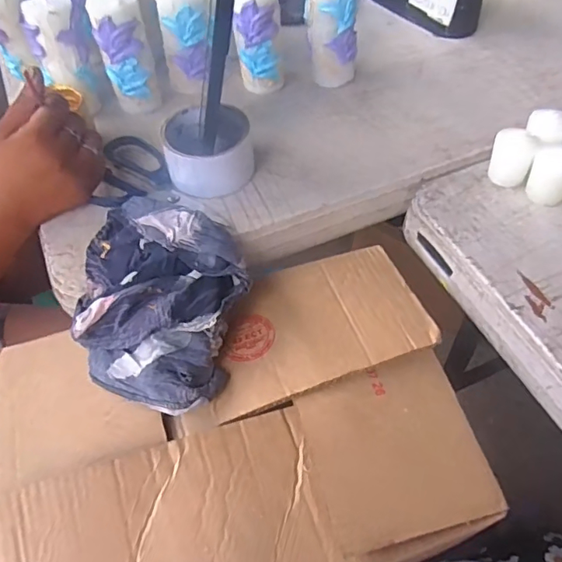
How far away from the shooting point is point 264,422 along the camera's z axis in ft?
1.304

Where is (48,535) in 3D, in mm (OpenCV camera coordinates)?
(-156, 171, 345)

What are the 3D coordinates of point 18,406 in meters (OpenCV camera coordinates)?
(-0.210, 0.101, 0.416)

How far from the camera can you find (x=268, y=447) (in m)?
0.387

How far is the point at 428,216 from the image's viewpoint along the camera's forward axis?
18.60 inches

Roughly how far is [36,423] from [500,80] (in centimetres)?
59.5

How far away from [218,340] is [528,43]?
1.810 feet

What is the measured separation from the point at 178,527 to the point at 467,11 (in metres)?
0.650

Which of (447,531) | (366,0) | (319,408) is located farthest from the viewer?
(366,0)

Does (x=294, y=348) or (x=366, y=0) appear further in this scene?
(x=366, y=0)

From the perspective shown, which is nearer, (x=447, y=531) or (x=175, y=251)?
(x=447, y=531)

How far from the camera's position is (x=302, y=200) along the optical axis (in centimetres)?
48.8

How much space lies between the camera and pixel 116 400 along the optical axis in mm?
411

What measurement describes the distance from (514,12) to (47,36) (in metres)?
0.581

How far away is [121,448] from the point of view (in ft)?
1.303

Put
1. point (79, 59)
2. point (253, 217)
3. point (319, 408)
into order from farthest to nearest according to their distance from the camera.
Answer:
1. point (79, 59)
2. point (253, 217)
3. point (319, 408)

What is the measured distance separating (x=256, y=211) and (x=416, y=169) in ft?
0.541

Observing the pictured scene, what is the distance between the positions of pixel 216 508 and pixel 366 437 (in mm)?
122

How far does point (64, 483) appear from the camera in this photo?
0.360 m

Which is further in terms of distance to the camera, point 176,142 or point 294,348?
point 176,142

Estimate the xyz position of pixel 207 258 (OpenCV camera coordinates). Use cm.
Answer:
(-6.1, -1.9, 43.4)

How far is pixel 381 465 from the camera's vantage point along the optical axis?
1.223 ft

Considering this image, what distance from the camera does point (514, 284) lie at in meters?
0.415
